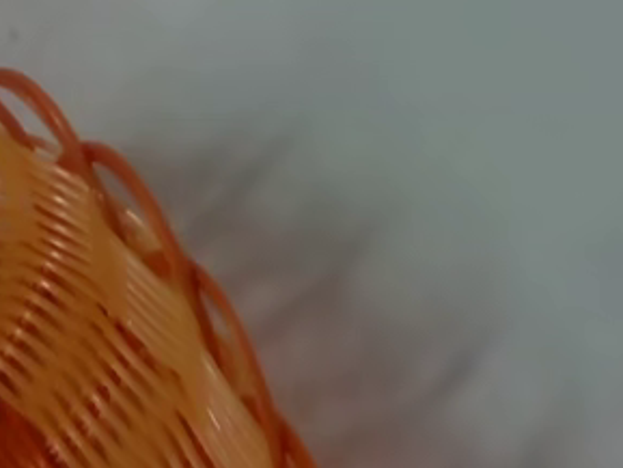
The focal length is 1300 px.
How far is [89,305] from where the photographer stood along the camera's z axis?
25.9 cm

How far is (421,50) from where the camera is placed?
26.3 centimetres

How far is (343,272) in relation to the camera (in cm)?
25.4

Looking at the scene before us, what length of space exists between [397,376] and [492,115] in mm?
54

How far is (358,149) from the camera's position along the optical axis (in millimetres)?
261

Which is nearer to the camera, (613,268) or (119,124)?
(613,268)

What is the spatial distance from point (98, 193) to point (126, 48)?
0.206 feet

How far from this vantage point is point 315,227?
259mm

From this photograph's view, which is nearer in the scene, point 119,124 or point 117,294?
point 117,294

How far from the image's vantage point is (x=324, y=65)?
270 millimetres

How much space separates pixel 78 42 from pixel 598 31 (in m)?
0.12

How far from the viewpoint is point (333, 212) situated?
259mm

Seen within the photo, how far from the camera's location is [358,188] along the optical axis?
25.9 centimetres

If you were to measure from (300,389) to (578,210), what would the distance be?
6.3 cm

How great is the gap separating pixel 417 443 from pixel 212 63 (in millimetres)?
94

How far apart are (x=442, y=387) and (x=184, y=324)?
0.162 ft

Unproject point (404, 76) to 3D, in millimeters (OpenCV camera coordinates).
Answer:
(19, -32, 262)

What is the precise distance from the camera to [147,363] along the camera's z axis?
252mm

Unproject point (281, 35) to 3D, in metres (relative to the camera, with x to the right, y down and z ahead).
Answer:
(-0.006, -0.042, 0.275)

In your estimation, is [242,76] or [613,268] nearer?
[613,268]

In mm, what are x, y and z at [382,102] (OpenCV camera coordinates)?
(14, -27, 262)
